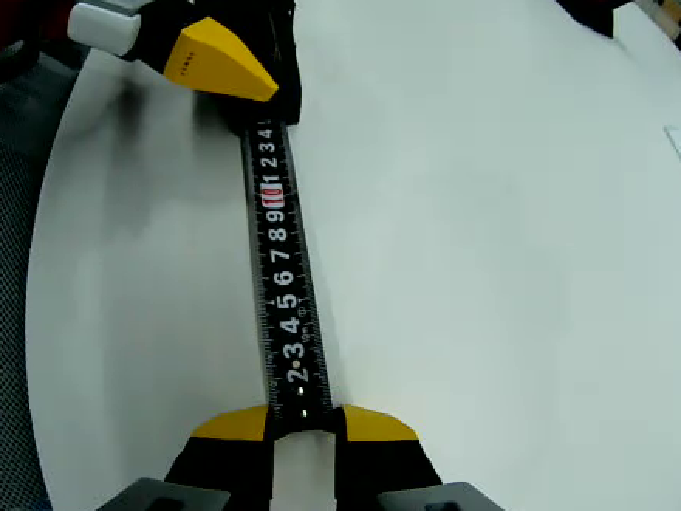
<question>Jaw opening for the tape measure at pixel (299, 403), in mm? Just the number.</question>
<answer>21</answer>
